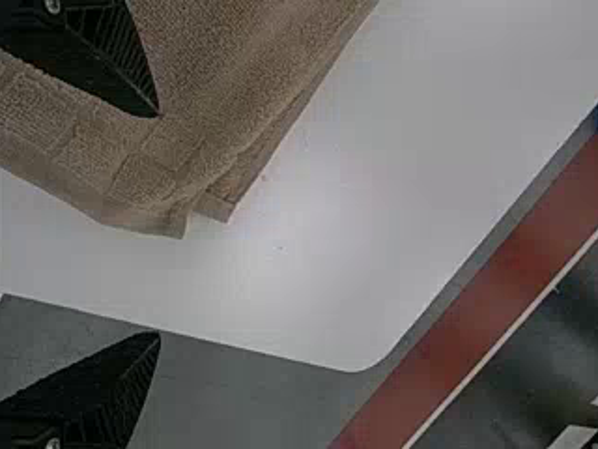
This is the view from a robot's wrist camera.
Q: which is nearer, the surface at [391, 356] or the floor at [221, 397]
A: floor at [221, 397]
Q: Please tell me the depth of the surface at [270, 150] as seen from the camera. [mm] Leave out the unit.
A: 267
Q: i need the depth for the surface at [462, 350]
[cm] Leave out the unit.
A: 246.3
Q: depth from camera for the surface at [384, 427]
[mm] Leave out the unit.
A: 2523
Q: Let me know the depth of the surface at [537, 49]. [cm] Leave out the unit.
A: 33.1
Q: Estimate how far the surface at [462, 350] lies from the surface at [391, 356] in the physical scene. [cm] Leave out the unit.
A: 65.5
